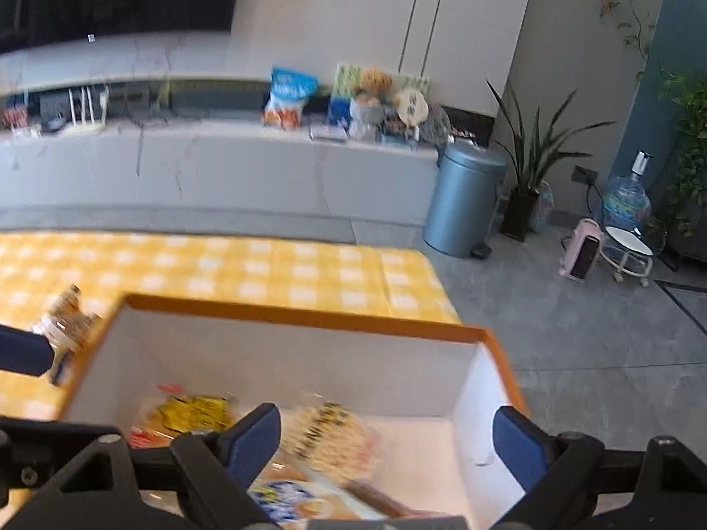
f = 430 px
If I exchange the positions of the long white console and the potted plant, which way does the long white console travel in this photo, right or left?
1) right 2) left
1

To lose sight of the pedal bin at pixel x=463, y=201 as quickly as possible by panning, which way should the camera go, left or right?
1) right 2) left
2

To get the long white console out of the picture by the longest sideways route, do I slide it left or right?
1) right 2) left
1

